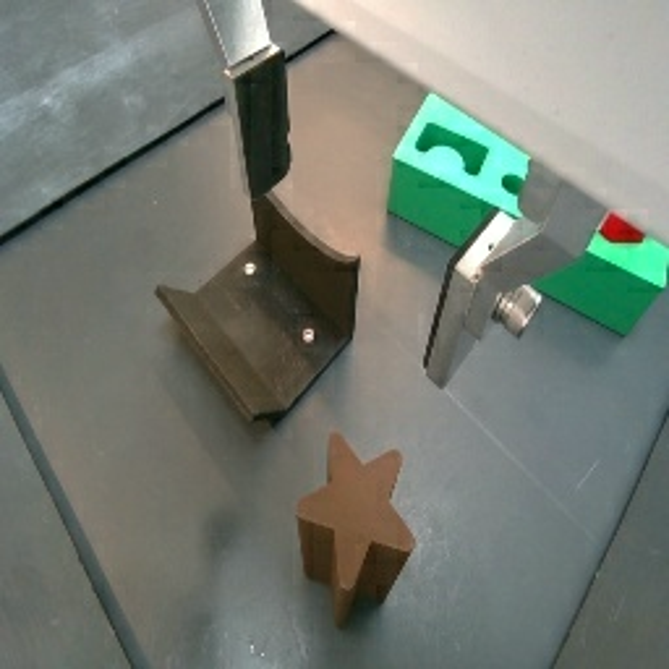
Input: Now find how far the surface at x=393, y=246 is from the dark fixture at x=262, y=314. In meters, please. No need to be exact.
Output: That's roughly 0.14 meters.
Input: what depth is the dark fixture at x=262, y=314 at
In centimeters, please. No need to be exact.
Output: Estimated at 35 centimeters.
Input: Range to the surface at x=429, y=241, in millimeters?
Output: It's roughly 395 millimeters from the lens.
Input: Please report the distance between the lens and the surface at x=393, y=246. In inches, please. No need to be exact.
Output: 15 inches.
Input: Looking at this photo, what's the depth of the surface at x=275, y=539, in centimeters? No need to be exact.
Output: 28 centimeters.
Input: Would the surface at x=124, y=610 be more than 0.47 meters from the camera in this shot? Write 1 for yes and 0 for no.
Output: 0
